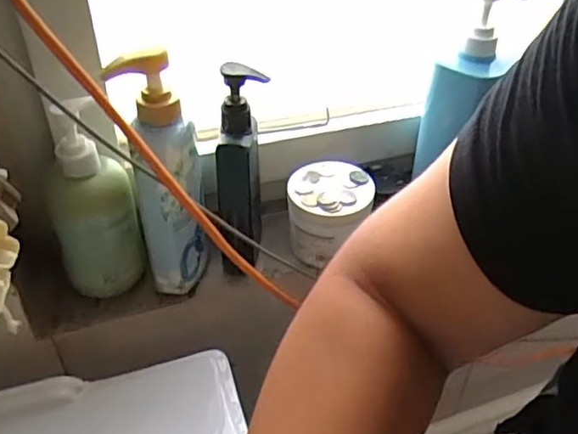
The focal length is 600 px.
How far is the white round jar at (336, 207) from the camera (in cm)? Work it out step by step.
Edge pixels: (323, 160), (323, 267)
Real size ≈ 10.8 cm
Size in pixels = 267 - 160 = 107 px
Depth = focal length · real size / size in pixels = 600 · 10.8 / 107 = 60.6 cm
